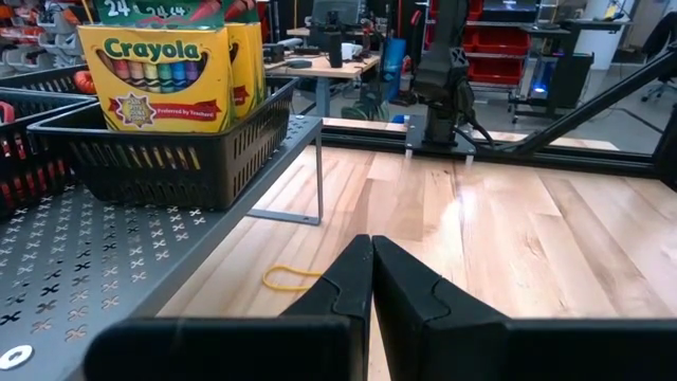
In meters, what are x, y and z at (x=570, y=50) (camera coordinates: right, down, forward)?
(2.206, -1.380, 3.259)

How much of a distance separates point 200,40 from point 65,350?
0.507ft

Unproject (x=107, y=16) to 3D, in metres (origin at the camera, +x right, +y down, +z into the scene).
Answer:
(-0.134, -0.102, 0.194)

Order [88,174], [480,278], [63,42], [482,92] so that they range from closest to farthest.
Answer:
[88,174] < [480,278] < [63,42] < [482,92]

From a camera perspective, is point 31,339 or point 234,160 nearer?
point 31,339

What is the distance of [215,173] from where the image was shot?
0.19 m

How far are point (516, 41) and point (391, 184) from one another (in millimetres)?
3767

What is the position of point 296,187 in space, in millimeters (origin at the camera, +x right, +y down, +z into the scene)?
(-68, -9, 522)

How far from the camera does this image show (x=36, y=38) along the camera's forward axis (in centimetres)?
232.1

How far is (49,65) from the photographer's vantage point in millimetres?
2358

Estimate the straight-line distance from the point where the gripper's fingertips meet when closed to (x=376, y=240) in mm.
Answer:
11

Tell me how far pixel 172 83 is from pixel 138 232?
0.281ft

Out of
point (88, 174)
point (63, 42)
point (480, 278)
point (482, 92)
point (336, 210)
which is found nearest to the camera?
point (88, 174)

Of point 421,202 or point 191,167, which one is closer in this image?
point 191,167

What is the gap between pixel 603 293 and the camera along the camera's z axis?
0.34m

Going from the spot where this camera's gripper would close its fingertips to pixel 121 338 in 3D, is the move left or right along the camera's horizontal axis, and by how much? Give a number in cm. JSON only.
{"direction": "left", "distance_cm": 3.3}

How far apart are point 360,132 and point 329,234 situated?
1.086 ft

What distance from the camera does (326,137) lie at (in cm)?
67.7

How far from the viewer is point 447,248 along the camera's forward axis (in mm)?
397

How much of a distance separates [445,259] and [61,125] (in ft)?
1.15

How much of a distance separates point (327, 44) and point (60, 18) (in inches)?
66.92

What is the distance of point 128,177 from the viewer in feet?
0.65

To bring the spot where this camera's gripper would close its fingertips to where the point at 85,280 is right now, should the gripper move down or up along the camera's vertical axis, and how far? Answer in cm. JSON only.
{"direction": "down", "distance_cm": 2.0}

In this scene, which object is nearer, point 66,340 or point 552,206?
point 66,340

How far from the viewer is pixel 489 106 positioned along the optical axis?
367.8 centimetres

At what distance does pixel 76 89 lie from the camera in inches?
12.57

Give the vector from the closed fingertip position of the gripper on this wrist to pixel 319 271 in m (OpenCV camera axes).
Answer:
(-0.032, 0.062, 0.251)
